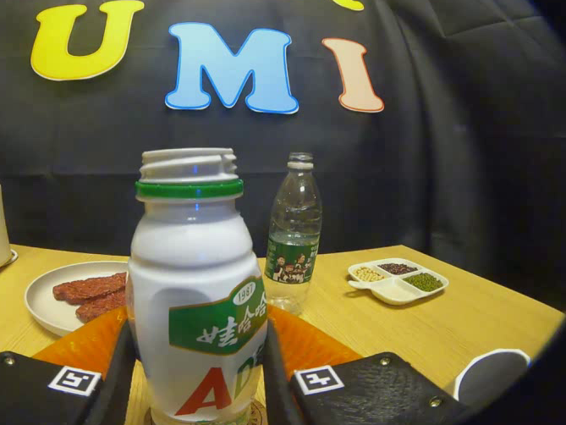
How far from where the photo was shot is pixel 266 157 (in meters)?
0.69

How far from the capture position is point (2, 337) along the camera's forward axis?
137 millimetres

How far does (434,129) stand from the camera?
80.0 cm

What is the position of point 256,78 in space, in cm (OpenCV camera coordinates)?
(-4.8, -39.7, 64.5)

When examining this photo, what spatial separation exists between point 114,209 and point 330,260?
0.49 m

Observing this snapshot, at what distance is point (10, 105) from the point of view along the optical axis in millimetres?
372

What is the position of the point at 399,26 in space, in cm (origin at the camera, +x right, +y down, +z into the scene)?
(53.3, -77.2, 76.5)

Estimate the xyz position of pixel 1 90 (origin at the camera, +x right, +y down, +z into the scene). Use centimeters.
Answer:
(-66.2, -35.2, 34.3)

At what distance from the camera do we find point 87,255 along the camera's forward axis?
1.393 feet

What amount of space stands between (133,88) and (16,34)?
449 millimetres

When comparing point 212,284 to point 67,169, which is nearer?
point 212,284

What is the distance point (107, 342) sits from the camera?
81 millimetres

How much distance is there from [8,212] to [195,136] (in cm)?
52.4

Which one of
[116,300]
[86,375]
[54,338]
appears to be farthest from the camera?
[116,300]

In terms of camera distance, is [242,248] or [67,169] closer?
[242,248]

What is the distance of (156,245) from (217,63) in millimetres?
692

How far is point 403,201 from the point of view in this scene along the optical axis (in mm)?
856

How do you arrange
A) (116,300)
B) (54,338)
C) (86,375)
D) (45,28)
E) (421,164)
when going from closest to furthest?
1. (86,375)
2. (54,338)
3. (116,300)
4. (45,28)
5. (421,164)

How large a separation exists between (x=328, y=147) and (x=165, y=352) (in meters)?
0.74

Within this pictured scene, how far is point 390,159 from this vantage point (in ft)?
2.72

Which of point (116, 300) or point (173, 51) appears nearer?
point (116, 300)

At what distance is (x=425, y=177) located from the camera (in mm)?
841

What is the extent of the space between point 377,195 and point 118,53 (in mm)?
857
